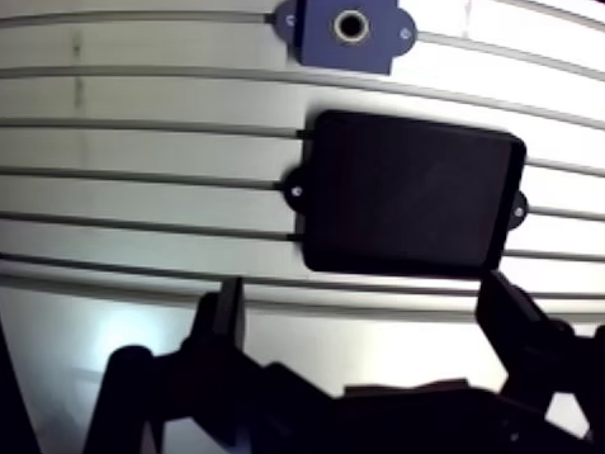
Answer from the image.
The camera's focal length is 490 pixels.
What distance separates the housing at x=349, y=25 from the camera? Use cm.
Somewhere near 36.7 centimetres.

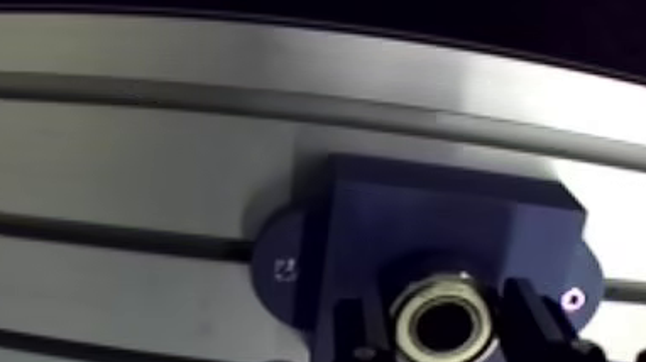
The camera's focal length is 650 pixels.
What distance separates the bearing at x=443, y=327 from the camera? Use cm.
Somewhere near 17.9 centimetres.

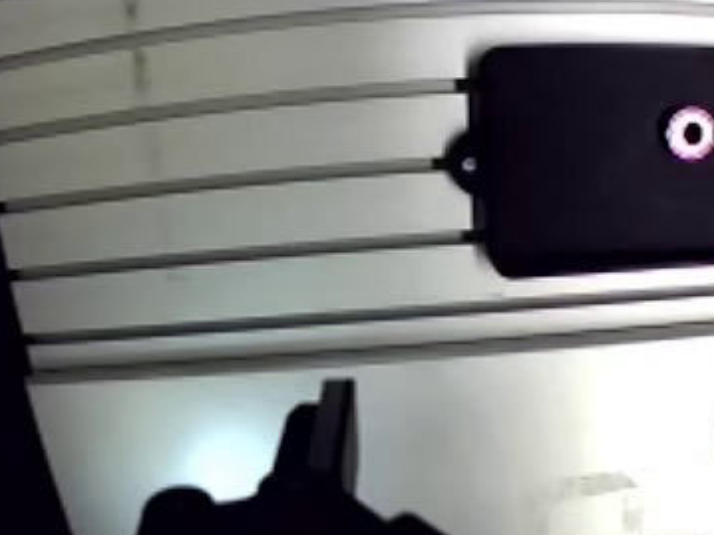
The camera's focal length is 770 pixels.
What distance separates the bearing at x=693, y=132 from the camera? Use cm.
Somewhere near 46.6 centimetres.

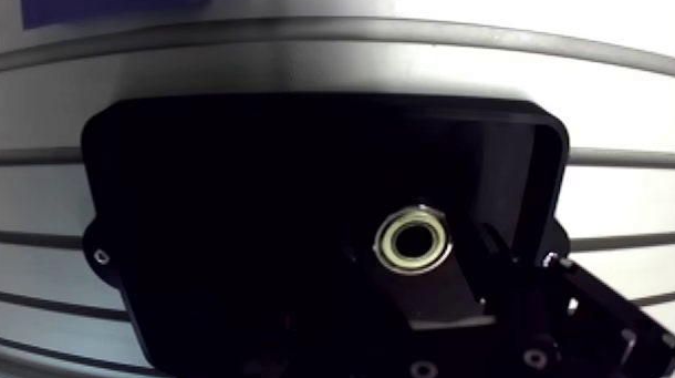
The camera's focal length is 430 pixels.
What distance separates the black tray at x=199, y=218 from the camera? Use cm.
Somewhere near 17.8 centimetres.

